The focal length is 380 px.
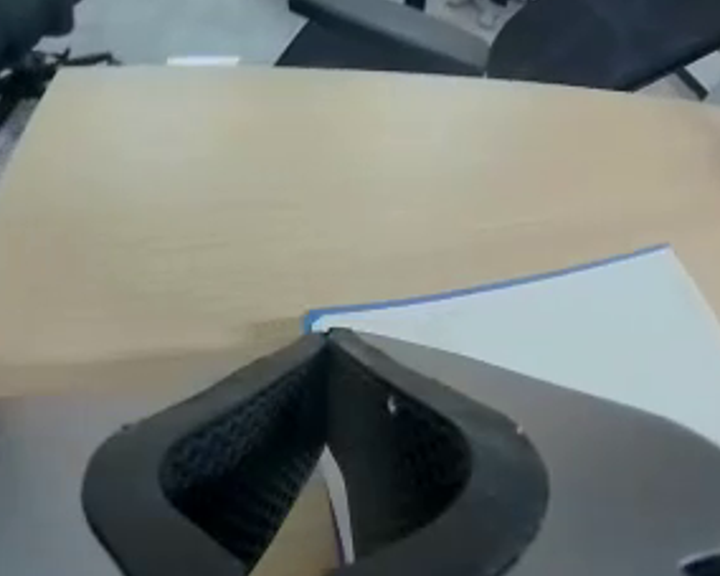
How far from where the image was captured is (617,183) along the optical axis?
0.817ft

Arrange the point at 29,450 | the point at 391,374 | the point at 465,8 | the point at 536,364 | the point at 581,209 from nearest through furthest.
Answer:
the point at 391,374 → the point at 29,450 → the point at 536,364 → the point at 581,209 → the point at 465,8

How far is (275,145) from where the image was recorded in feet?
0.660

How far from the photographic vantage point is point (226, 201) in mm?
181

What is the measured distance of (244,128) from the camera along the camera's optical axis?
0.202 m

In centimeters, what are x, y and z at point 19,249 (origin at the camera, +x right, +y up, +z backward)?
(-16.0, 0.5, -14.5)

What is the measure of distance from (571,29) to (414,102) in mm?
545

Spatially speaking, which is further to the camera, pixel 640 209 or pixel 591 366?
pixel 640 209

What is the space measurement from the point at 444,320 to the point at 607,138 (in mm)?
230

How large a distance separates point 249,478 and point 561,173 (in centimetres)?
25.0

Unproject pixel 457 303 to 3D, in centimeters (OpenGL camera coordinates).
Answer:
(4.5, -0.8, -18.3)

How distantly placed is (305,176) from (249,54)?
1.620m

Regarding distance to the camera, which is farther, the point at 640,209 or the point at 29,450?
the point at 640,209

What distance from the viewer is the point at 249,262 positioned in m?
0.172

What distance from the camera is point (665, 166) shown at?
0.275 meters

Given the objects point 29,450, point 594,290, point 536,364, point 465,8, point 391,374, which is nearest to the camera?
point 391,374

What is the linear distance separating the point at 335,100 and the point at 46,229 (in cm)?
18.5

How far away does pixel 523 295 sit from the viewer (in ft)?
0.628

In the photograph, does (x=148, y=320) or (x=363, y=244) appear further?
(x=363, y=244)

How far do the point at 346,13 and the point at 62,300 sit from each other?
34.8 centimetres

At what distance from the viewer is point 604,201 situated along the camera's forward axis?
9.33 inches

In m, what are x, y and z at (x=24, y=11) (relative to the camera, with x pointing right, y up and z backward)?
(-0.850, 0.610, -0.569)

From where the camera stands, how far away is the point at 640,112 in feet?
1.002
